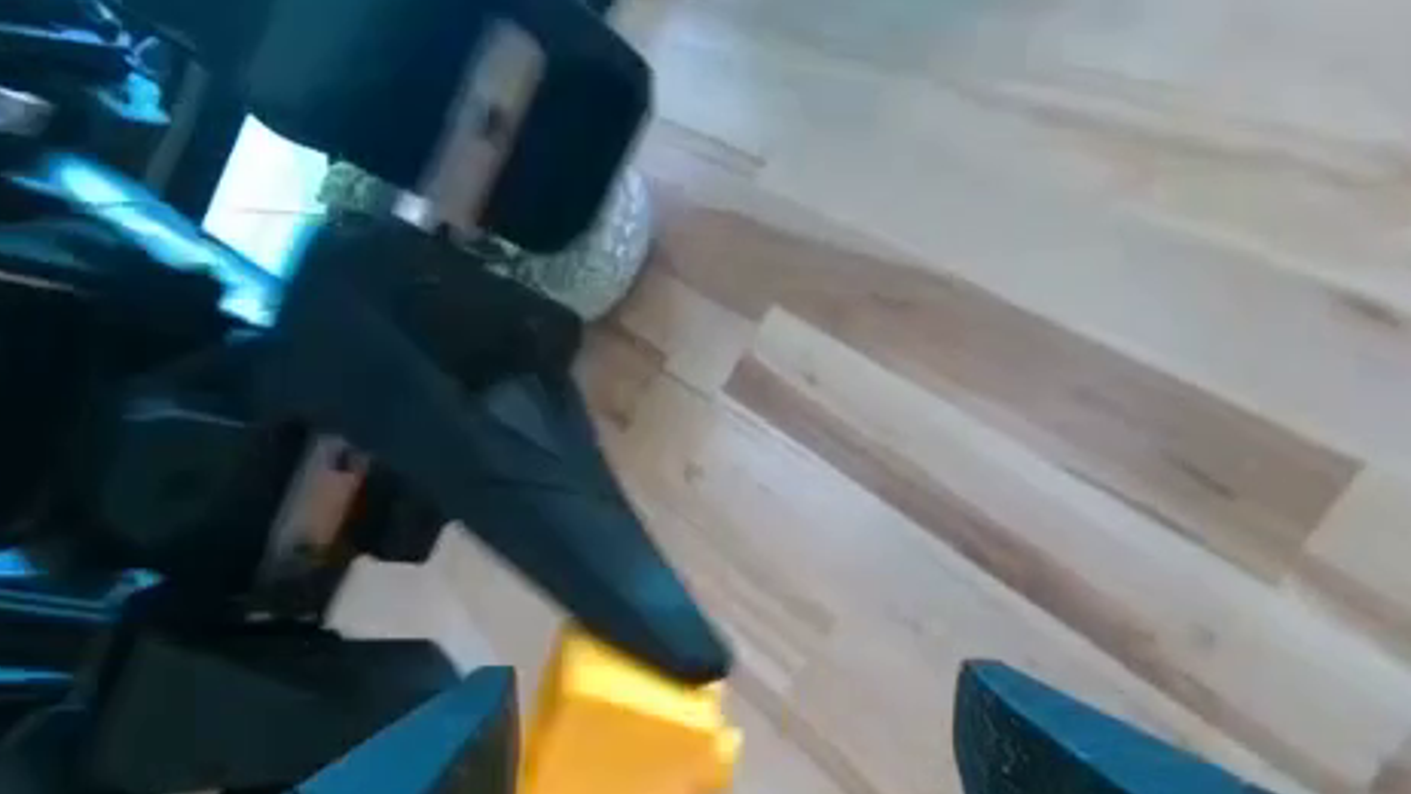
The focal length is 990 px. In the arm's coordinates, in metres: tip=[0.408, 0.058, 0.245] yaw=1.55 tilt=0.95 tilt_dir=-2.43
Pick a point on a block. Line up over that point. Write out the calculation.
Block: pixel (612, 783)
Going straight down, the gripper lands at: (1278, 779)
Offset right in the picture ≈ -0.028 m
Offset up in the picture ≈ -0.008 m
Picture right, in the arm's axes = (cos(yaw), sin(yaw)) = (cos(1.55), sin(1.55)) = (0.021, 1.000)
Picture up, in the arm's axes = (-sin(yaw), cos(yaw)) = (-1.000, 0.021)
Move = offset right × picture right + offset up × picture up = -0.028 × (0.021, 1.000) + (-0.008) × (-1.000, 0.021) = (0.007, -0.028) m
Goal = tip + move = (0.408, 0.058) + (0.007, -0.028) = (0.415, 0.030) m
Distance to move = √(0.007² + (-0.028)²) = 0.029 m
Already lined up (within 0.02 m)? 0.029 ≥ 0.02, so no
